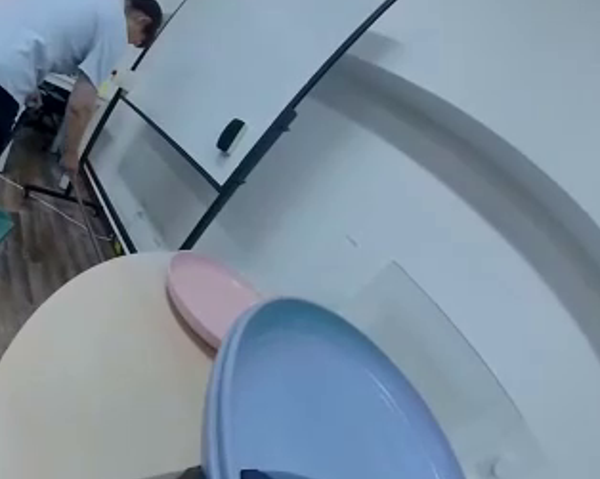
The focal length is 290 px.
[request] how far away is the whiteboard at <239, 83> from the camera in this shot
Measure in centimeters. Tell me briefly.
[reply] Estimated at 100.6 centimetres.
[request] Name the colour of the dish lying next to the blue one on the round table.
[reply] Pink
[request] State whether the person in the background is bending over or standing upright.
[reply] Bending over
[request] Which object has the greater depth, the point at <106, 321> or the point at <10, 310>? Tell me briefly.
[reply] Farther: the point at <10, 310>
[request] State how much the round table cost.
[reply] Can't tell from the photo
